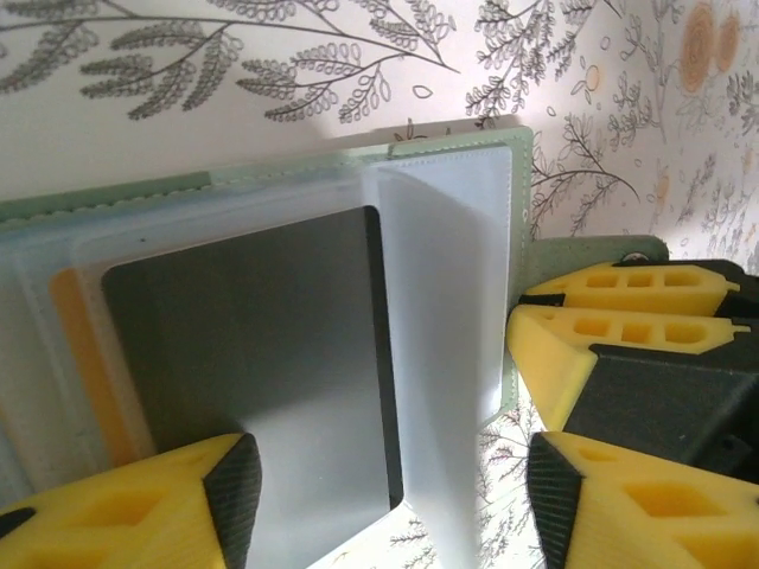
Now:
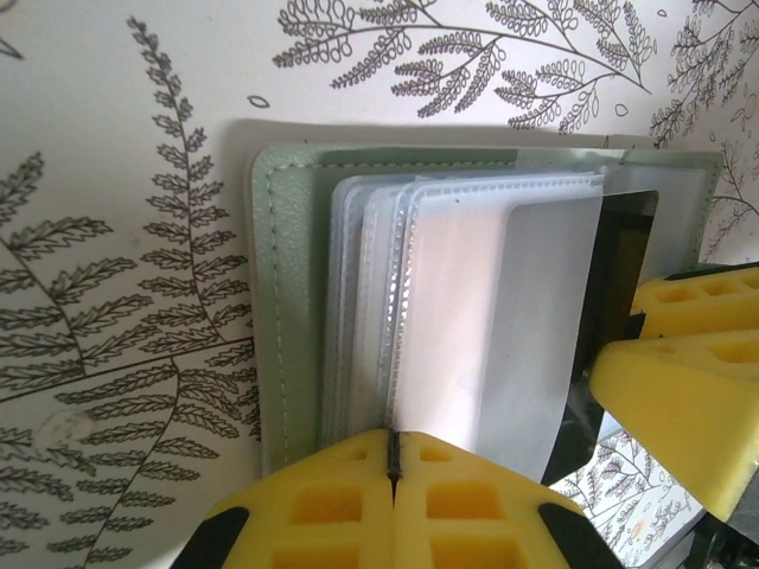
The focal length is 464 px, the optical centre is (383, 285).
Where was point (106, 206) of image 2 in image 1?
out of view
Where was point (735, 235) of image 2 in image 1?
[604, 207]
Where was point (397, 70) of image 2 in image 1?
[85, 70]
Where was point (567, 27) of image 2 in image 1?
[324, 9]
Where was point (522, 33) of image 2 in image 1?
[260, 19]
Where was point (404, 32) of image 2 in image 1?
[84, 26]
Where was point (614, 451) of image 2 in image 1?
[500, 437]
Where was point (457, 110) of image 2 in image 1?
[186, 108]
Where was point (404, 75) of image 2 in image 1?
[97, 74]
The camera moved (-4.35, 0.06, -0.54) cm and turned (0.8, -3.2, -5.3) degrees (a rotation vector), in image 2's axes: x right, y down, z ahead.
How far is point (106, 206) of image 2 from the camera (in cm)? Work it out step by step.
In image 1: out of view, so can't triangulate
Depth ≈ 6.3 cm
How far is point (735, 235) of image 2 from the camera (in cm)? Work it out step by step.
In image 1: (604, 207)
Lens distortion: small
Corrected for the turn = (604, 207) rotated by (-0.8, 3.2, 5.3) degrees = (642, 234)
Shift in x = 642 - 735 = -93 px
Pixels from centre = 642 - 383 = 259 px
Depth = (focal length · move right - pixels from centre · move ahead) / shift = (464 · (-4.35) - 259 · (-0.54)) / (-93) = (-2018.4 - (-139.86)) / (-93) = -1878.54 / (-93) = 20.2 cm
